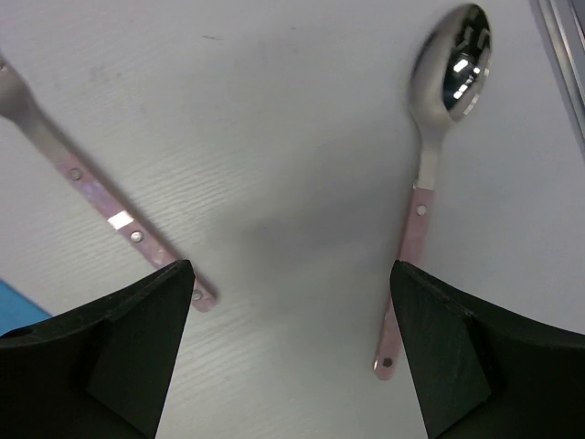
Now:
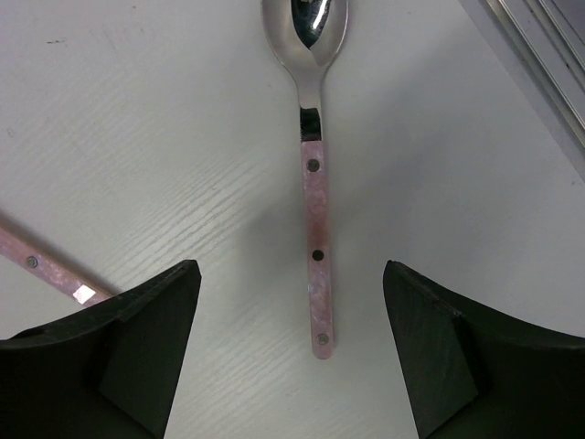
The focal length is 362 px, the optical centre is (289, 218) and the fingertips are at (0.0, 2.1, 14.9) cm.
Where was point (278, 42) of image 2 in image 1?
[420, 101]
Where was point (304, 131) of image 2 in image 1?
[418, 178]
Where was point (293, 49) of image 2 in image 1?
[435, 112]
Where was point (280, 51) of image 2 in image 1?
[417, 108]
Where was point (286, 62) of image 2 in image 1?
[419, 119]
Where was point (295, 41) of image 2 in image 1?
[439, 105]
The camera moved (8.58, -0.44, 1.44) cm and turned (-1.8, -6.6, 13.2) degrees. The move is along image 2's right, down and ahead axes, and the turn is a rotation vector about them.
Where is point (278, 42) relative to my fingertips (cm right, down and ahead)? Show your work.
Same point in image 1: (420, 101)
Lens distortion: small
With the camera's turn undone = (420, 101) rotated by (1.8, 6.6, -13.2) degrees = (437, 49)
Parallax in x = 437 - 278 = 159 px
Pixels from centre = 437 - 289 = 148 px
Depth = (focal length * move right - pixels from centre * move ahead) / parallax = (362 * 8.58 - 148 * 1.44) / 159 = (3105.96 - 213.12) / 159 = 2892.84 / 159 = 18.2 cm
Right of the camera = (x - centre x) * depth / focal length = (278 - 289) * 18.2 / 362 = -0.6 cm
Down from the camera = (y - centre y) * depth / focal length = (42 - 218) * 18.2 / 362 = -8.8 cm
From the fingertips = (right, down, depth) - fingertips = (-0.6, -8.8, 18.2) - (0.0, 2.1, 14.9) = (-0.6, -10.9, 3.3) cm
Between the fingers? no
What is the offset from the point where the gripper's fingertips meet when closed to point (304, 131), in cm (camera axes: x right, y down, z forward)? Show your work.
Same point in image 1: (418, 178)
Lens distortion: small
With the camera's turn undone = (418, 178) rotated by (1.8, 6.6, -13.2) degrees = (453, 129)
Parallax in x = 453 - 304 = 149 px
Pixels from centre = 453 - 289 = 164 px
Depth = (focal length * move right - pixels from centre * move ahead) / parallax = (362 * 8.58 - 164 * 1.44) / 149 = (3105.96 - 236.16) / 149 = 2869.8 / 149 = 19.3 cm
Right of the camera = (x - centre x) * depth / focal length = (304 - 289) * 19.3 / 362 = 0.8 cm
Down from the camera = (y - centre y) * depth / focal length = (131 - 218) * 19.3 / 362 = -4.6 cm
From the fingertips = (right, down, depth) - fingertips = (0.8, -4.6, 19.3) - (0.0, 2.1, 14.9) = (0.8, -6.7, 4.4) cm
Between the fingers? no
